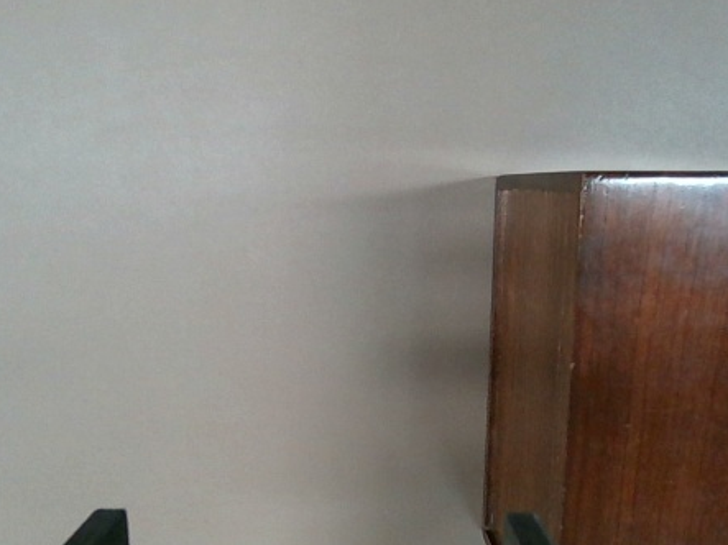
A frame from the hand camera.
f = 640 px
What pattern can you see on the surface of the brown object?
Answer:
Streaky wood grain
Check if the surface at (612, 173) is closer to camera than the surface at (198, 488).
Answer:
yes
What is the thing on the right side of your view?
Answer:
A piece of glossy brown wooden furniture
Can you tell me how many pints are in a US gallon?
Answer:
There are eight pints in a US gallon.
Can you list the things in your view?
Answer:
I can see a glossy brown wooden object, a plain greyish wall and the dark tips of my gripper.
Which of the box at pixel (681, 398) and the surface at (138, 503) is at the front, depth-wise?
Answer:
the box at pixel (681, 398)
